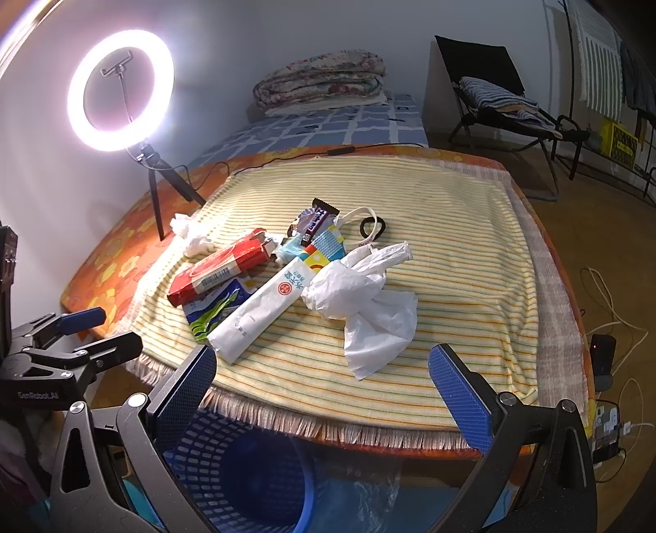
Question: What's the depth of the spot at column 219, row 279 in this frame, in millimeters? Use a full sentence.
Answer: The spot at column 219, row 279 is at a depth of 274 mm.

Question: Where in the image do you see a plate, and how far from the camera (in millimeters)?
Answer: I can't see the plate here.

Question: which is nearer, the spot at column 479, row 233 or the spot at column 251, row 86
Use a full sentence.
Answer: In the comparison between the spot at column 479, row 233 and the spot at column 251, row 86, the closer to the camera is the spot at column 479, row 233.

